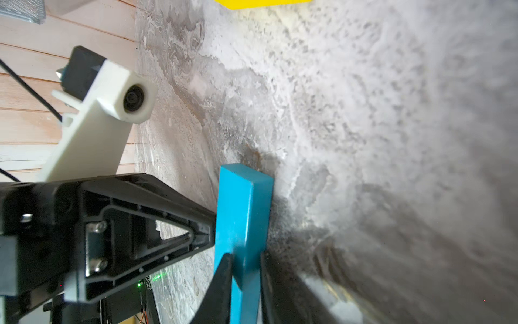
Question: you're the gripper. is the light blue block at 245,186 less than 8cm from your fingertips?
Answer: Yep.

